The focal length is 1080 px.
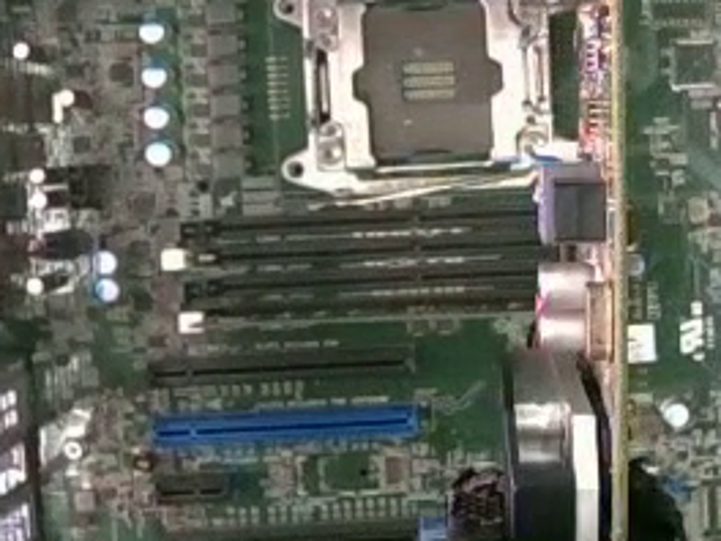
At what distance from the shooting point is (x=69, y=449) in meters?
0.392

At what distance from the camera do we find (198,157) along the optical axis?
1.240 feet

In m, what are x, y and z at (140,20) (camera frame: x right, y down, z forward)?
(-0.074, -0.086, 0.376)

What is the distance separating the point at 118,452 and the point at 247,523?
51 mm

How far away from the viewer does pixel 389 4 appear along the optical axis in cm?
36.4

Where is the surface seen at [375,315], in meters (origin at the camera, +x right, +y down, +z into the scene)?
(0.006, 0.015, 0.376)

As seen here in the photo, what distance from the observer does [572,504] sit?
131 millimetres

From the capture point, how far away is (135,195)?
38.2cm

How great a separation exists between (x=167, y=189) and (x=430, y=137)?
0.092m

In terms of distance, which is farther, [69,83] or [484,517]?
[69,83]

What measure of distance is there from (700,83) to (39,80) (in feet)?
0.745

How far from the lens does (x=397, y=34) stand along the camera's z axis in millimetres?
364

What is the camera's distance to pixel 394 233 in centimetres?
37.2

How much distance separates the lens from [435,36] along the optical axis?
14.29 inches

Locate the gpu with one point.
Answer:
(574, 217)

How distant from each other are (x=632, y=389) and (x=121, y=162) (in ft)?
0.633

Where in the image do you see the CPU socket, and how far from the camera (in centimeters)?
(405, 80), 36.5 centimeters

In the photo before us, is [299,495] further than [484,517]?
Yes
